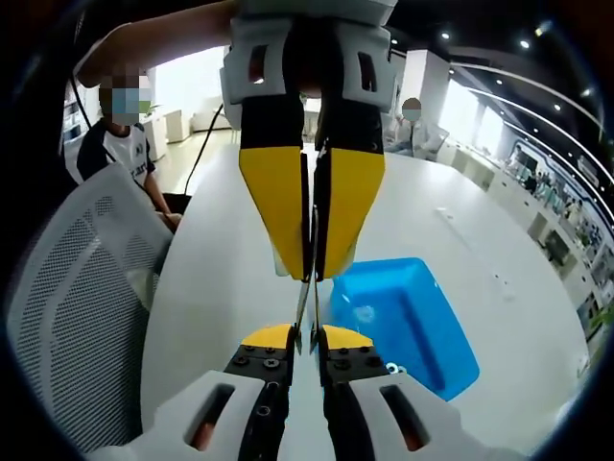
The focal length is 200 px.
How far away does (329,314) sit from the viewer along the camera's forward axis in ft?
0.706

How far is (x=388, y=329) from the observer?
0.202 meters

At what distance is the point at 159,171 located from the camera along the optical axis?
203.6cm

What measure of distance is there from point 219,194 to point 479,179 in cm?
323.7

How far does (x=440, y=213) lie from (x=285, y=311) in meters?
0.447

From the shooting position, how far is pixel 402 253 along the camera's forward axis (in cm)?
30.9

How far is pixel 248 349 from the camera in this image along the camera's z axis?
0.244ft

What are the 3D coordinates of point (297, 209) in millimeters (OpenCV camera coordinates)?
(-4, -8, 66)

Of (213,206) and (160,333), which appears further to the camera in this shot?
(213,206)

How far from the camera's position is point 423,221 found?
396 mm

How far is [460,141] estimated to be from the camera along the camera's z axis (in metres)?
2.268

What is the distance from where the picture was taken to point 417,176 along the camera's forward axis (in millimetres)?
628

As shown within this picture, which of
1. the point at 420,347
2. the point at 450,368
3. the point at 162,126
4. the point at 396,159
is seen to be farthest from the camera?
the point at 162,126

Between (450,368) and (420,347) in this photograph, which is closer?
(450,368)

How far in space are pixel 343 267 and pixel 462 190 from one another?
0.840 meters

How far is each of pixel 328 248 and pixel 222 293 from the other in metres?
0.196

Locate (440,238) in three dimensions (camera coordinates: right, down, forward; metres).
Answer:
(0.269, 0.008, 0.355)
